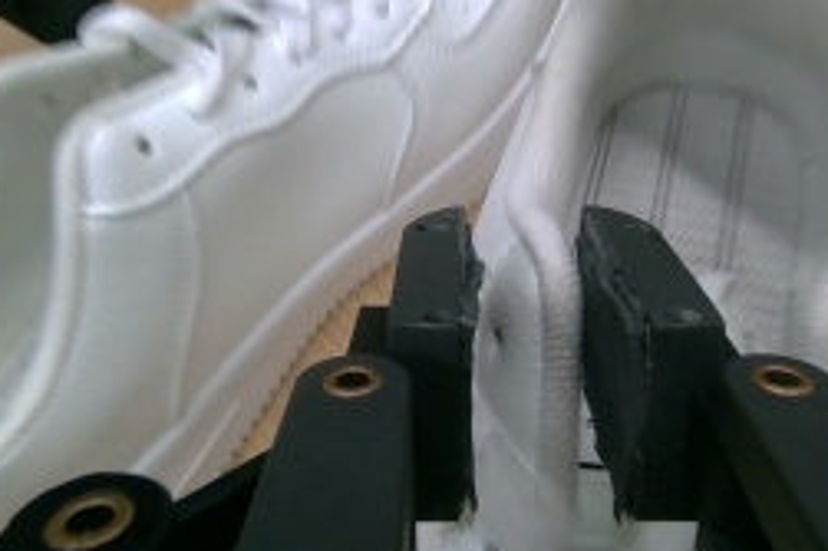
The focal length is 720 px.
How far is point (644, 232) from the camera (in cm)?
9.7
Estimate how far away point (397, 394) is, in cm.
6.8
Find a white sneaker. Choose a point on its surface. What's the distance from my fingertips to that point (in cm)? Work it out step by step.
Where the fingertips would meet: at (523, 272), depth: about 11.2 cm
White sneaker: at (192, 166), depth: about 16.0 cm
Forward = object depth - fingertip depth = 16.0 - 11.2 = 4.8 cm
Right of the fingertips: about -7.0 cm
Down from the fingertips: about -2.1 cm
Straight-line distance = sqrt(forward^2 + right^2 + down^2) = sqrt(4.8^2 + (-7.0)^2 + (-2.1)^2) = 8.7 cm
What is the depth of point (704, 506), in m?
0.074
